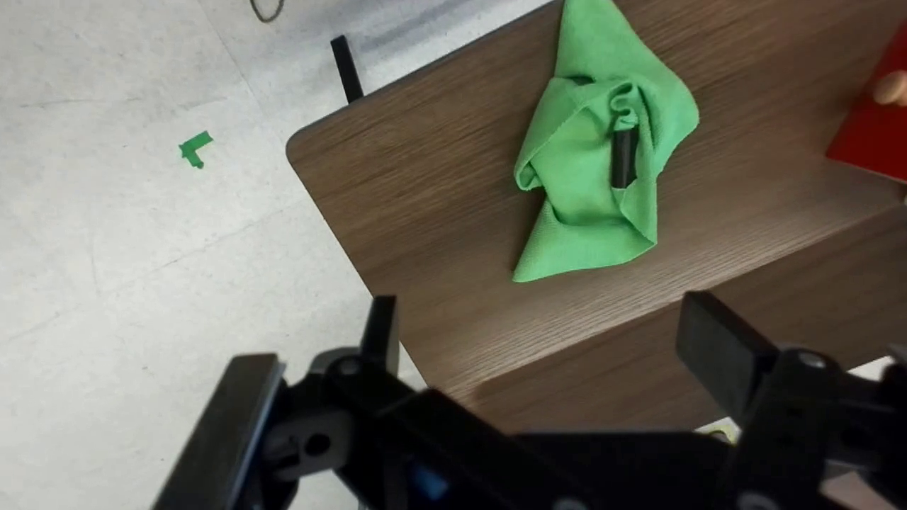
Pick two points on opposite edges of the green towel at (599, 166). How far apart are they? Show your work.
Physical size ≈ 19.1 cm
Edges: (568, 270), (638, 38)
Size in pixels = √((638 − 568)² + (270 − 38)²) = 242 px
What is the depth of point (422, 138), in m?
0.421
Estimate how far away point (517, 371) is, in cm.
52.2
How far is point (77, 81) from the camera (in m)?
1.045
